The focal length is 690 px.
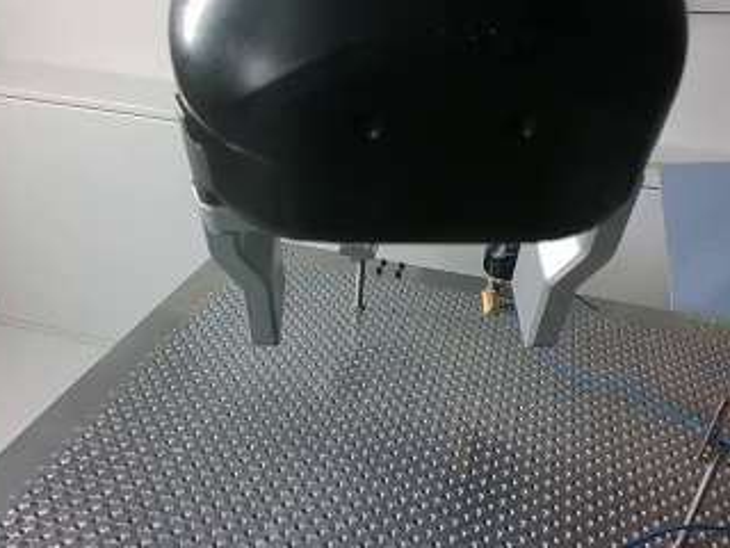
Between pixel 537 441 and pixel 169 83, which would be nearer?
pixel 537 441

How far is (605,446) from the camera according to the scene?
0.74 m

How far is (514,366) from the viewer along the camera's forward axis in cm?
85.5

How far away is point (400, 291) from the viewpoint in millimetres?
1003

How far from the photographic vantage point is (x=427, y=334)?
0.91 metres

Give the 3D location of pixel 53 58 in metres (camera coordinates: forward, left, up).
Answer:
(1.872, 0.836, 0.578)

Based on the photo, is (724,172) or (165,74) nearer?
(724,172)

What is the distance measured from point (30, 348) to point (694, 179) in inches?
68.61

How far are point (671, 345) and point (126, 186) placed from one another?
130.0 centimetres

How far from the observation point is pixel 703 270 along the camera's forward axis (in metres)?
1.12

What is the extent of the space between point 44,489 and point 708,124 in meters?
1.45

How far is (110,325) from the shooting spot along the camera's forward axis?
1.94 meters

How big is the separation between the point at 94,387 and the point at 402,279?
1.530 ft

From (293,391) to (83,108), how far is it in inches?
45.59

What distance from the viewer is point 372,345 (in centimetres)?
87.3

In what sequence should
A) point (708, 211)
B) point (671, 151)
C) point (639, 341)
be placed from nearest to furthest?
point (639, 341)
point (708, 211)
point (671, 151)

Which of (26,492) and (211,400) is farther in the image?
(211,400)

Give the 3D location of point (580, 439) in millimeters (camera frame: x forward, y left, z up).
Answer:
(744, -231, -177)

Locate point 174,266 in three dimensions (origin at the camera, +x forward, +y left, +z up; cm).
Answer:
(178.6, 49.3, 2.1)

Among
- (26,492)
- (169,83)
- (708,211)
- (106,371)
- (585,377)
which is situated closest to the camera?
(26,492)

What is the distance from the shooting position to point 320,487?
65.2cm

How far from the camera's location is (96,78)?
5.890 feet

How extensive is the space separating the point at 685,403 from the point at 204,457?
1.805ft
